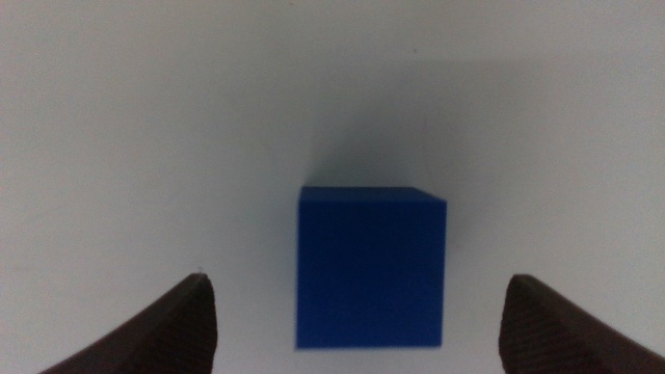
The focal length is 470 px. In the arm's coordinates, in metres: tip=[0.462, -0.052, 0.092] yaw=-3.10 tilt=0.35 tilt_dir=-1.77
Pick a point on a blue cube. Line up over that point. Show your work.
Blue cube: pixel (371, 266)
Spot straight below the gripper: (342, 288)
Gap right in the picture ≈ 0.009 m
Gap up in the picture ≈ 0.008 m
Picture right, in the arm's axes = (cos(yaw), sin(yaw)) = (cos(-3.10), sin(-3.10)) = (-0.999, -0.042)
Picture up, in the arm's axes = (-sin(yaw), cos(yaw)) = (0.042, -0.999)
Move = gap right * picture right + gap up * picture up = 0.009 * (-0.999, -0.042) + 0.008 * (0.042, -0.999) = (-0.009, -0.008) m
Target = tip + move = (0.462, -0.052) + (-0.009, -0.008) = (0.453, -0.060) m
Distance to move = sqrt((-0.009)^2 + (-0.008)^2) = 0.012 m
Lined up before the move (within 0.02 m)? 0.012 < 0.02, so yes
